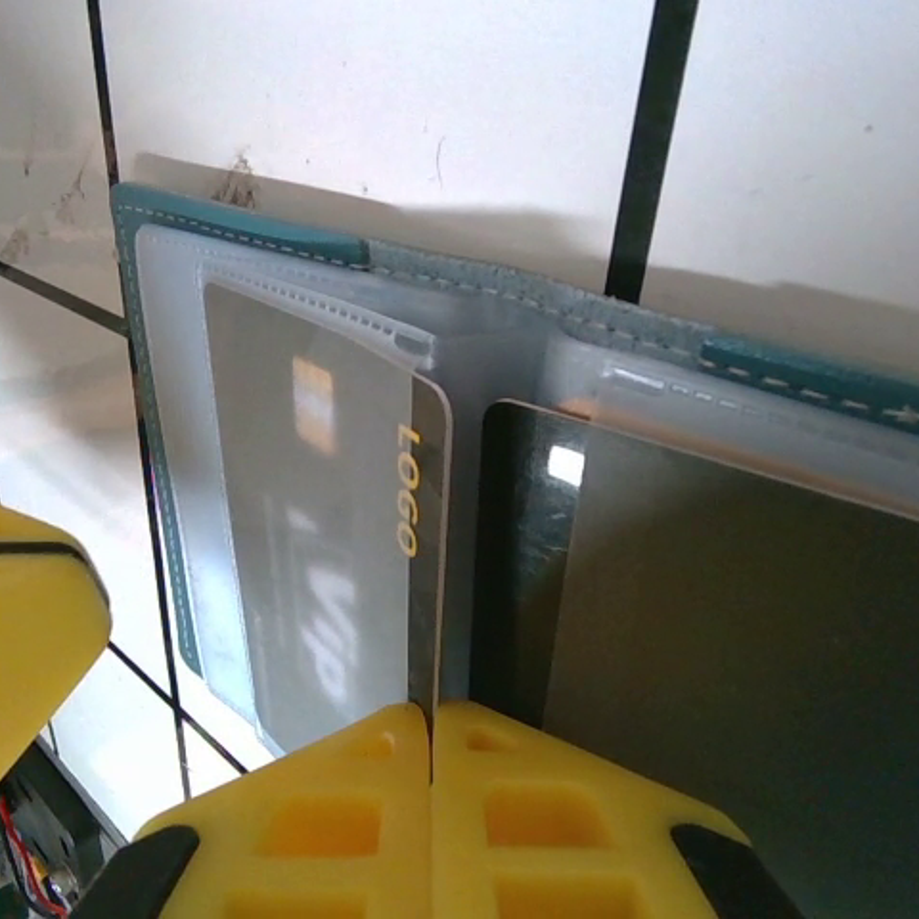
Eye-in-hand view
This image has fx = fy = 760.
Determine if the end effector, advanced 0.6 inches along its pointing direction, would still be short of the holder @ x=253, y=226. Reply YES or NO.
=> YES
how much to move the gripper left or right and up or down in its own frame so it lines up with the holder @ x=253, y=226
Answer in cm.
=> To center the holder @ x=253, y=226 on the tool axis, the gripper moves 2.4 centimeters to the left and 5.6 centimeters up.
